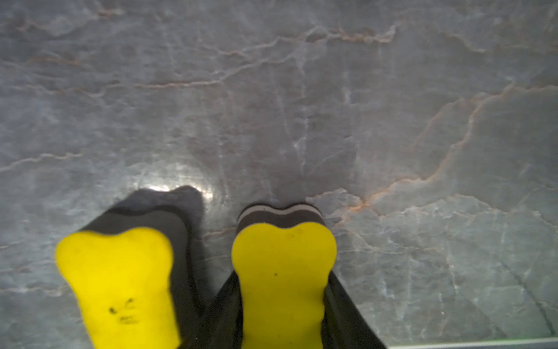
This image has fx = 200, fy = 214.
Input: What left/right and up/down correction puts the yellow eraser located at x=284, y=250 dead ahead of the jaws (centimetres)? Answer in a sentence.
Output: To line the gripper up with the yellow eraser located at x=284, y=250, it should move 0.1 cm to the right and 2.9 cm up.
